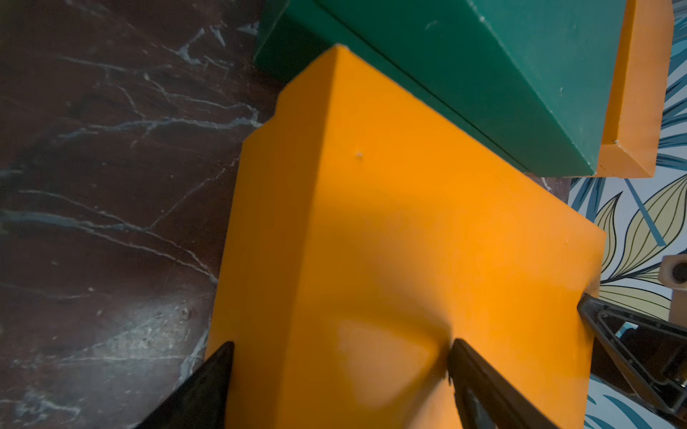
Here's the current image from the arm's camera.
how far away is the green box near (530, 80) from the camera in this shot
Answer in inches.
4.4 inches

